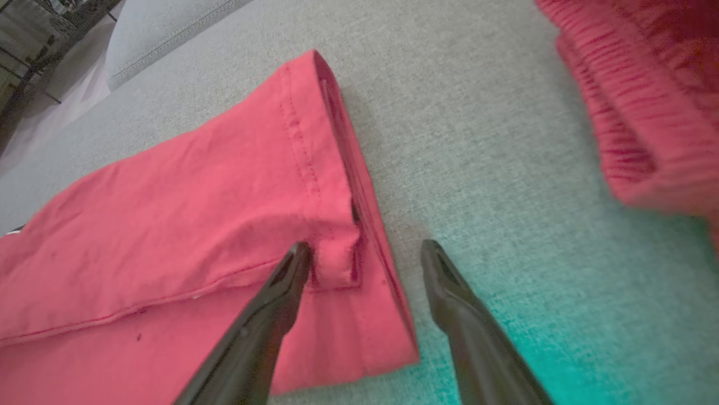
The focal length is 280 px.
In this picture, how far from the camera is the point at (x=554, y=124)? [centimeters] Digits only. 9.8
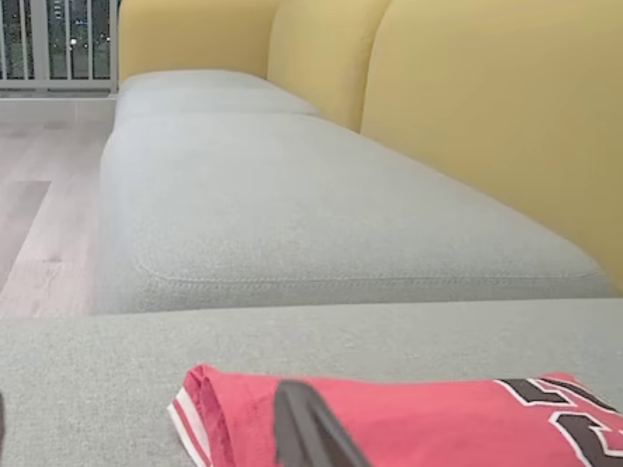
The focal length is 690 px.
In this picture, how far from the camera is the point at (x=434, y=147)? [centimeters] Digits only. 142.8
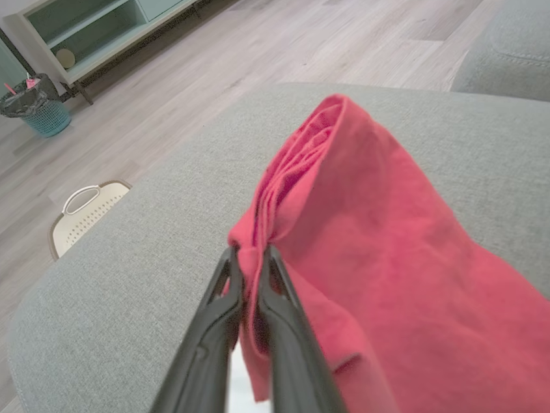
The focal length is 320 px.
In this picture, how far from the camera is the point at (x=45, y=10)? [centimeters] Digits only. 162.7
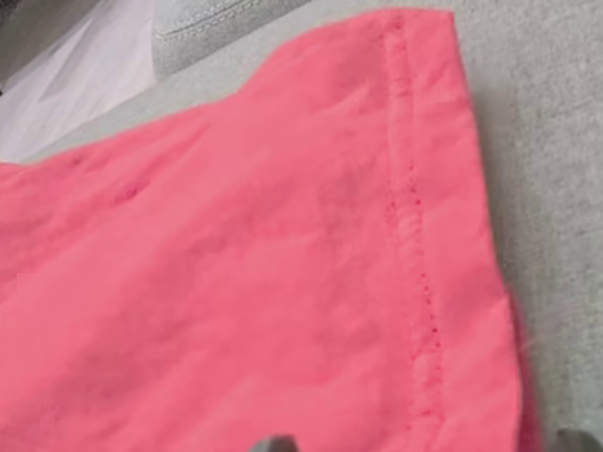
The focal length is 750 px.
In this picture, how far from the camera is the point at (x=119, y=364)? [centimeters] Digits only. 15.0
